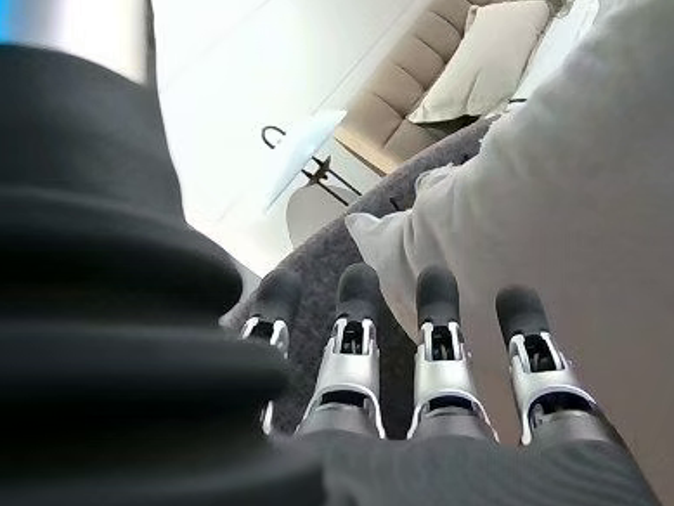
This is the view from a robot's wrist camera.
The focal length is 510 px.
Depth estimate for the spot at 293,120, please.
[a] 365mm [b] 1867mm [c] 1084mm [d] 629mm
[b]
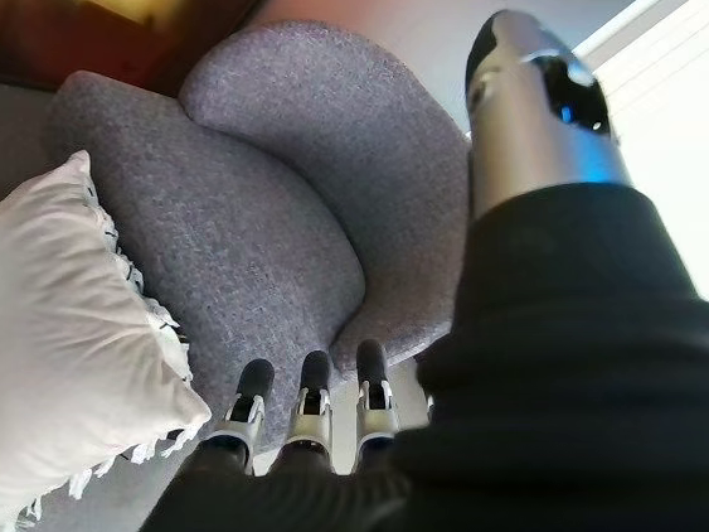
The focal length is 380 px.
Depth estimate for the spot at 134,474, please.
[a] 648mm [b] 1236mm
[a]
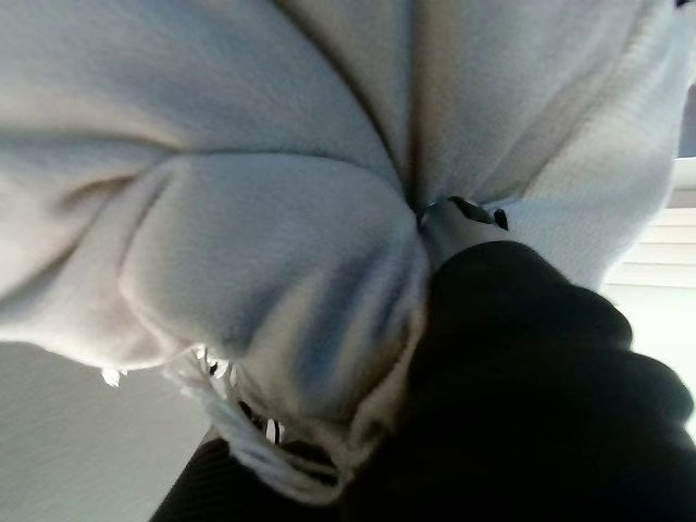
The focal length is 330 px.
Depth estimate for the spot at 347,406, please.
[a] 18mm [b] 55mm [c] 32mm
[b]
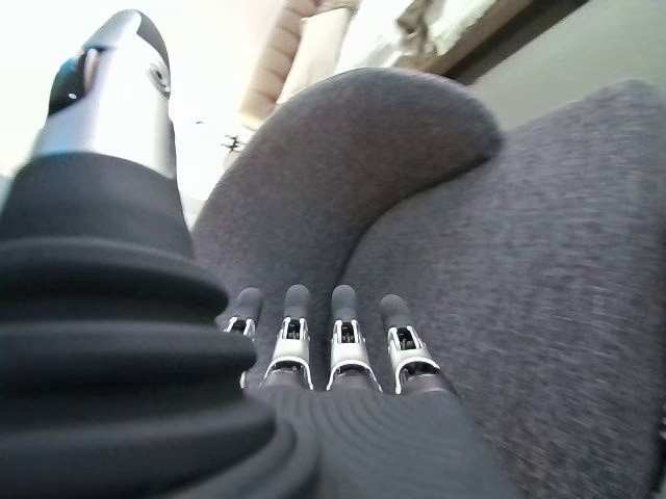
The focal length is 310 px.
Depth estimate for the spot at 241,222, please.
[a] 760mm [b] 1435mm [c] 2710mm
[a]
